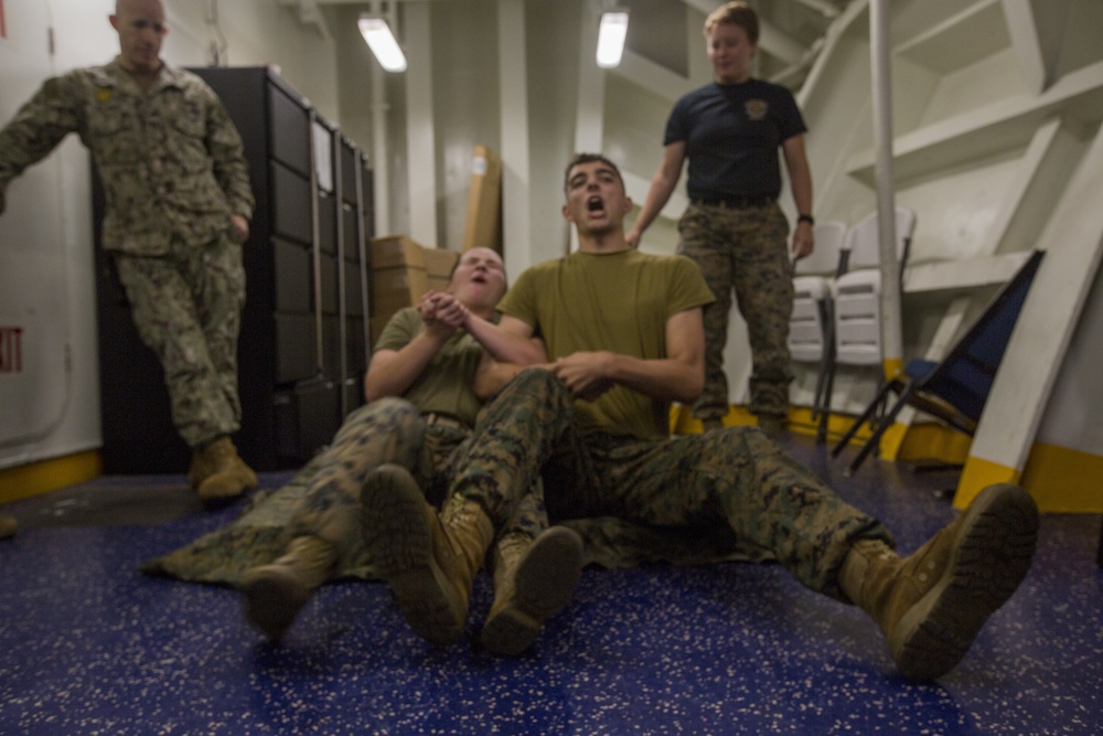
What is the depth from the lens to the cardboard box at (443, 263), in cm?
473.0
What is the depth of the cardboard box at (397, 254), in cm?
435.2
